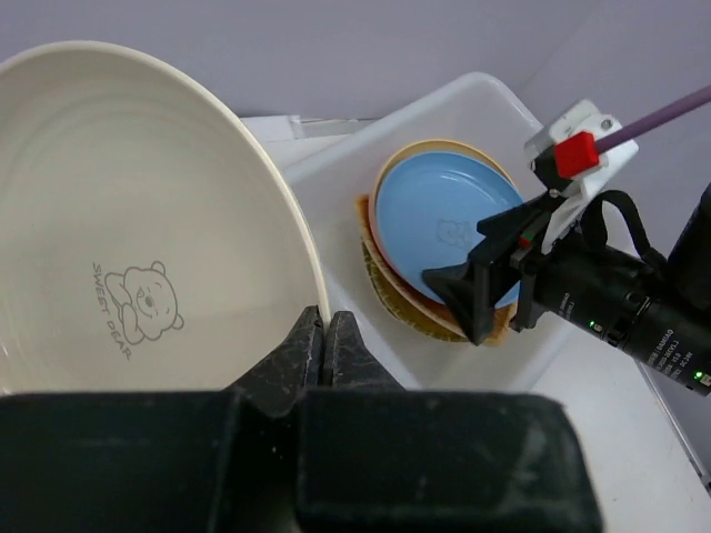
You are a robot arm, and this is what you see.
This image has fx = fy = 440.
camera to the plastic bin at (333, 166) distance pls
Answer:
45.0 centimetres
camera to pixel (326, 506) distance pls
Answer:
2.9 centimetres
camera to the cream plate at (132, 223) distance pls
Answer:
16.4 centimetres
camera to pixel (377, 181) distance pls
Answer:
48.2 centimetres
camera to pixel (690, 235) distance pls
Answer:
21.7 centimetres
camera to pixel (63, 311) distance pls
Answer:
17.7 centimetres
